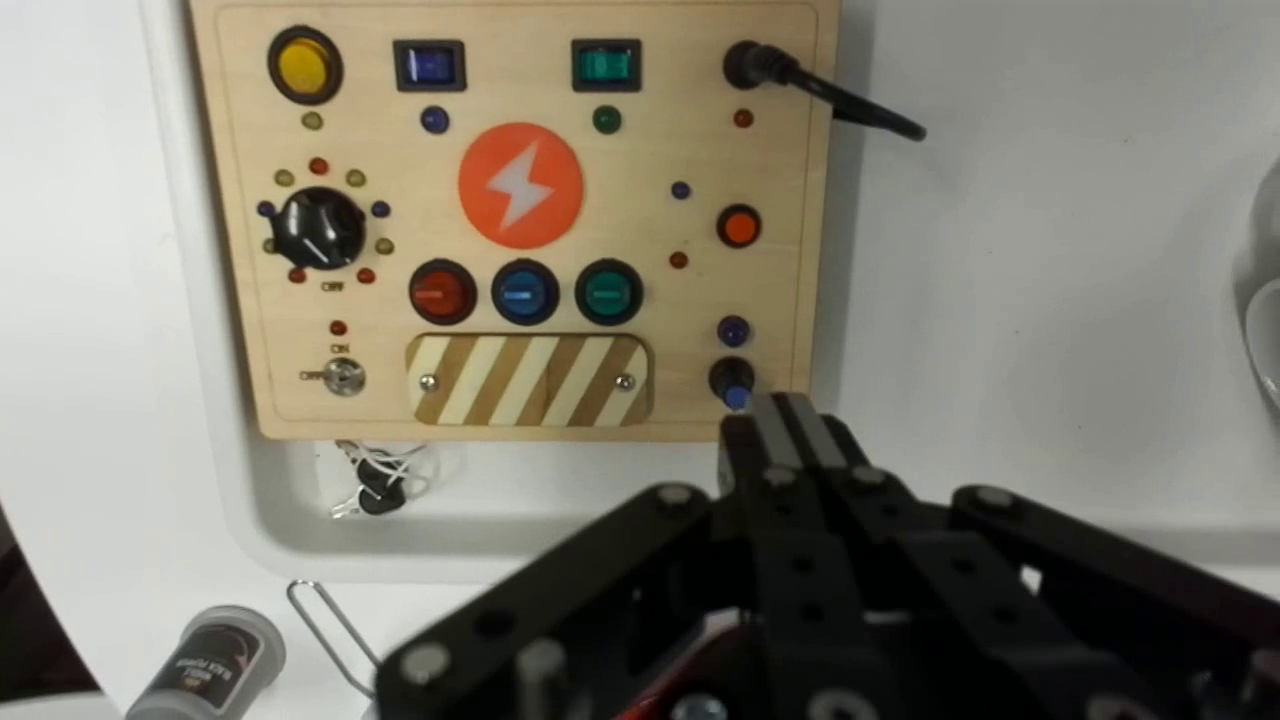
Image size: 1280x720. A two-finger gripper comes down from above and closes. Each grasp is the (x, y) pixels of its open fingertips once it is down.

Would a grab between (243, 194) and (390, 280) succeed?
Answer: Yes

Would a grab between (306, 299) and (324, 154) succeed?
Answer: Yes

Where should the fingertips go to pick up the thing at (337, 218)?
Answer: [[309, 280], [327, 178]]

